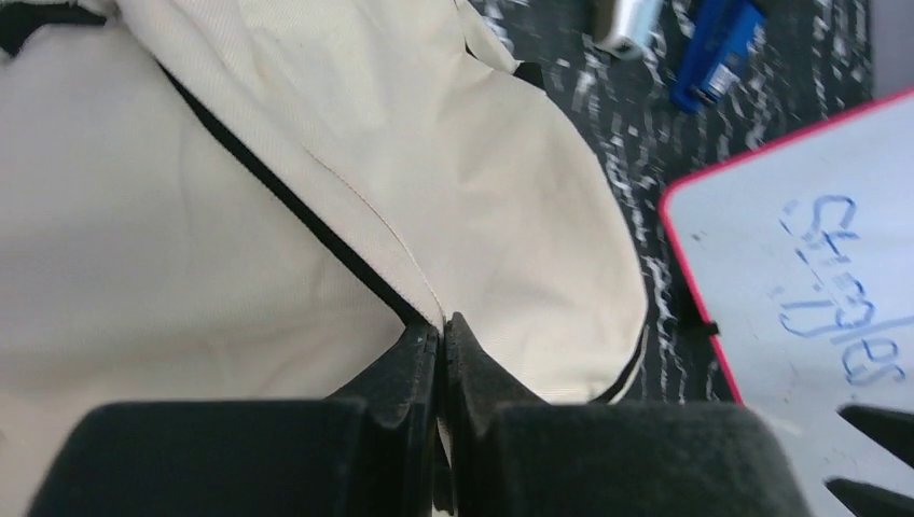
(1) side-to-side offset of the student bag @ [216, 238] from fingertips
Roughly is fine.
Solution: left 11 cm
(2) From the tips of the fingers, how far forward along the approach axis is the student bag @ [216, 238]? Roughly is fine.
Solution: 7 cm
